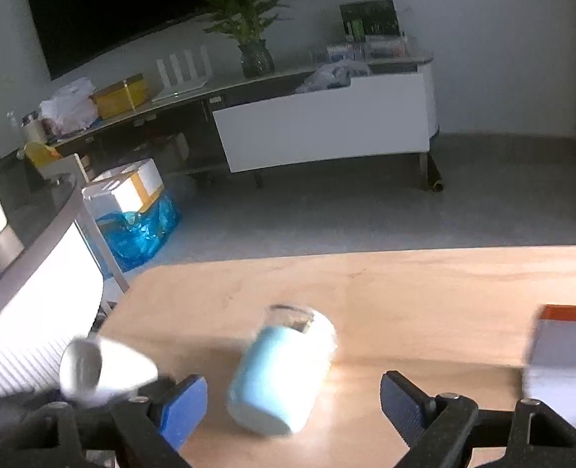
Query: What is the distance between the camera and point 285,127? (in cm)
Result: It's roughly 100.2 cm from the lens.
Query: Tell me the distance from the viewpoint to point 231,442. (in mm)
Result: Its depth is about 184 mm.
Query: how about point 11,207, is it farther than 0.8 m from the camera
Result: no
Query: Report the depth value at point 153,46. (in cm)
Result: 131.5 cm or so.
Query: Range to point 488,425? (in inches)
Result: It's about 2.9 in away.
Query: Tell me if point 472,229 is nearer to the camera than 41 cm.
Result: no
